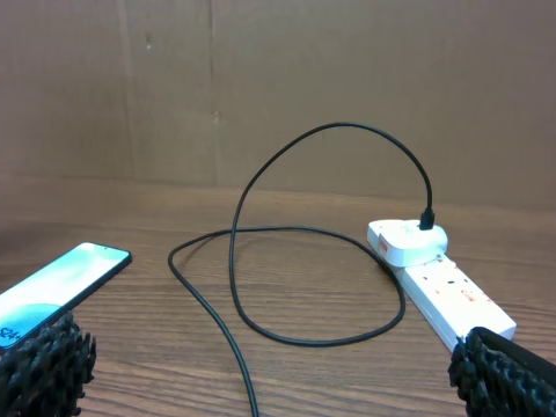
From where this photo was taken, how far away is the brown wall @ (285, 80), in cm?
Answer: 56.2 cm
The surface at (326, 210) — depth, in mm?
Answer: 576 mm
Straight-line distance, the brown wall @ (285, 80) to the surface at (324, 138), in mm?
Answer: 107 mm
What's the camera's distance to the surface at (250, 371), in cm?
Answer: 30.9 cm
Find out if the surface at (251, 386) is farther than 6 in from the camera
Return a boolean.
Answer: true
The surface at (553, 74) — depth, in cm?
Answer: 51.4 cm
